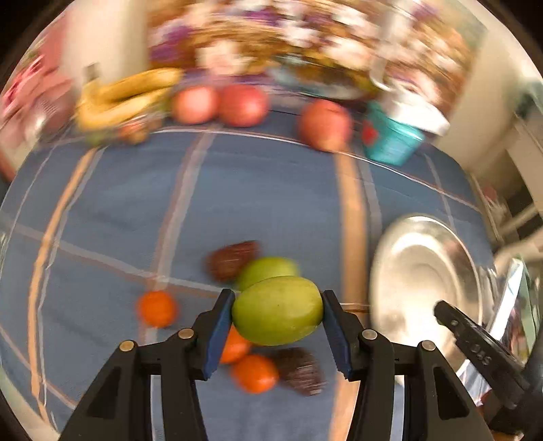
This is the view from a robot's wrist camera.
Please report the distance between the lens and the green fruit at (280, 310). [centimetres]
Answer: The green fruit at (280, 310) sits about 9.5 centimetres away.
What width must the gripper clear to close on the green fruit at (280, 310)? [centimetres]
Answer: It measures about 4.7 centimetres.
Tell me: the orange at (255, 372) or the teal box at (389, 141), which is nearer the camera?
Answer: It looks like the orange is nearer.
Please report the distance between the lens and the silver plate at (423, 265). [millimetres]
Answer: It's roughly 230 millimetres from the lens.
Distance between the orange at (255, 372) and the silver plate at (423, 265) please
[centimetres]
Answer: Just about 24.6 centimetres.
